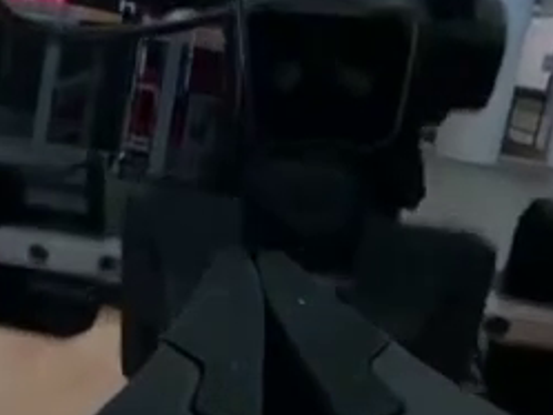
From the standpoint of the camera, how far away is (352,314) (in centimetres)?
8.6

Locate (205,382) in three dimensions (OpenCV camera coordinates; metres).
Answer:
(-0.007, 0.016, 0.067)

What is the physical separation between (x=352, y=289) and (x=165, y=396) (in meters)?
0.12

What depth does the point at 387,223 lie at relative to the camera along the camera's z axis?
19.0 cm

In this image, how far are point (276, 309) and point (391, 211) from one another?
0.12m

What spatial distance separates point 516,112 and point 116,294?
537.0 centimetres

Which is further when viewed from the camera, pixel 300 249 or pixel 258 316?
pixel 300 249

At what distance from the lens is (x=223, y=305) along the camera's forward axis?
0.09m

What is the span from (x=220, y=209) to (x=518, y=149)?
17.781 ft

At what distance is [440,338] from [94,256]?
0.09 meters

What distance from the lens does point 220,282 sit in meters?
0.09

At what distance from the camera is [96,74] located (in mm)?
3479

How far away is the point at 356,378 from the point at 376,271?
0.11 meters

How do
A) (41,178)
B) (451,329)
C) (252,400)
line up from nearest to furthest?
(252,400) < (451,329) < (41,178)

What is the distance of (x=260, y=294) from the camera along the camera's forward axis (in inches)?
3.54

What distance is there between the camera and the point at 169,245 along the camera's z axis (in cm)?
18.2

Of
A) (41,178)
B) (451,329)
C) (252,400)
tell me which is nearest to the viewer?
(252,400)

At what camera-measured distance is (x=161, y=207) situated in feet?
0.60

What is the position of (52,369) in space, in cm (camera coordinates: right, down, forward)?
(-14.6, 10.5, 46.1)

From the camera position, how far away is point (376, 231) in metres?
0.19

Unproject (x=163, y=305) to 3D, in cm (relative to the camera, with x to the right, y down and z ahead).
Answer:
(-2.9, 2.5, 18.3)

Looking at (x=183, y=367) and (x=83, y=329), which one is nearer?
(x=183, y=367)

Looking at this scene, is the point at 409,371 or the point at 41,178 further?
the point at 41,178
